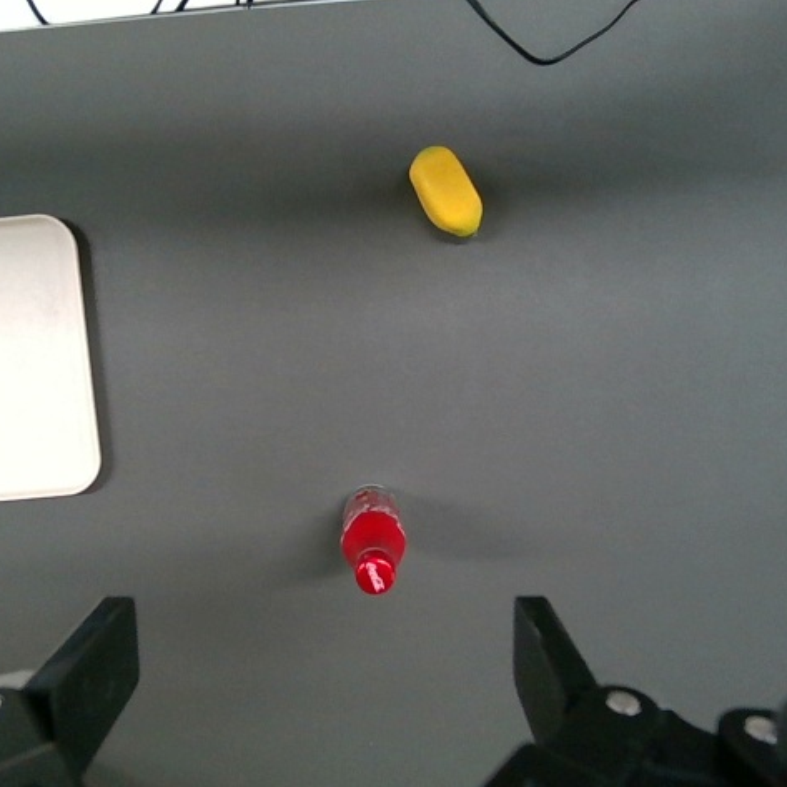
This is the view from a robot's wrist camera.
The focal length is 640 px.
What's the straight-line gap from fingertip to the bottle seen at column 375, row 538?
Answer:
32.1cm
